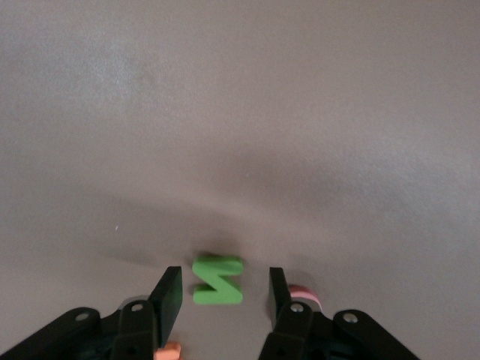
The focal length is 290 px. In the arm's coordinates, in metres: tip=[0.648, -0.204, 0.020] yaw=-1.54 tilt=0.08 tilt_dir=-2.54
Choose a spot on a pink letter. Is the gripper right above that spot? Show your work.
Pink letter: pixel (304, 293)
Spot straight below the gripper: (224, 276)
Error right in the picture ≈ 0.051 m
Error up in the picture ≈ -0.014 m
Picture right, in the arm's axes = (cos(yaw), sin(yaw)) = (cos(-1.54), sin(-1.54)) = (0.031, -1.000)
Picture up, in the arm's axes = (-sin(yaw), cos(yaw)) = (1.000, 0.031)
Move = error right × picture right + error up × picture up = 0.051 × (0.031, -1.000) + (-0.014) × (1.000, 0.031) = (-0.012, -0.051) m
New position = tip + move = (0.648, -0.204) + (-0.012, -0.051) = (0.636, -0.255) m
Length of the move = √((-0.012)² + (-0.051)²) = 0.052 m
Lined up (within 0.02 m)? 0.052 ≥ 0.02, so no
